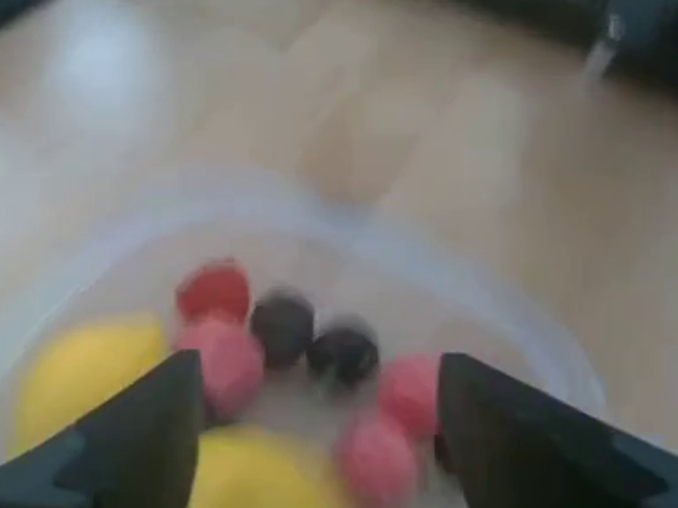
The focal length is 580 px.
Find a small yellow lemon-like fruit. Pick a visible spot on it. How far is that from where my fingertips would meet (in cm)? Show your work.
Where the fingertips would meet: pixel (318, 398), depth ≈ 10.9 cm
Small yellow lemon-like fruit: pixel (106, 353), depth ≈ 17.1 cm
Forward = object depth − fingertip depth = 17.1 − 10.9 = 6.2 cm
Right of the fingertips ≈ -5.7 cm
Down from the fingertips ≈ -0.3 cm
Straight-line distance = √(forward² + right² + down²) = √(6.2² + (-5.7)² + (-0.3)²) = 8.4 cm
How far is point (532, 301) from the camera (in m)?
0.247
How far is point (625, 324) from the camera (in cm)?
24.4
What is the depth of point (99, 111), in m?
0.299
